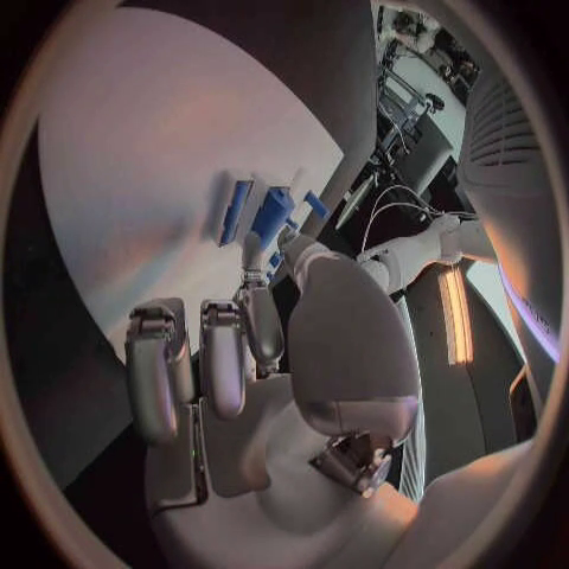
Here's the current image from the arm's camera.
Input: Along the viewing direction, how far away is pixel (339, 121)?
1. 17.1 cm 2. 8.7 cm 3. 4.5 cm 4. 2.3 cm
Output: 1.
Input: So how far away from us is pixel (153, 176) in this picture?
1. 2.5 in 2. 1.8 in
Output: 1.
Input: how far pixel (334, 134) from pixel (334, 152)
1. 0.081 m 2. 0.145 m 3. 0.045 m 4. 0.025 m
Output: 3.
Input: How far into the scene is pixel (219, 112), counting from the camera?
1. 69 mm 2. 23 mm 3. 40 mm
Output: 1.
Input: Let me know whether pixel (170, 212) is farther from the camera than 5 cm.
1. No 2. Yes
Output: 2.
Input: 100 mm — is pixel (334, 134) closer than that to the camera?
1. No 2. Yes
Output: 1.
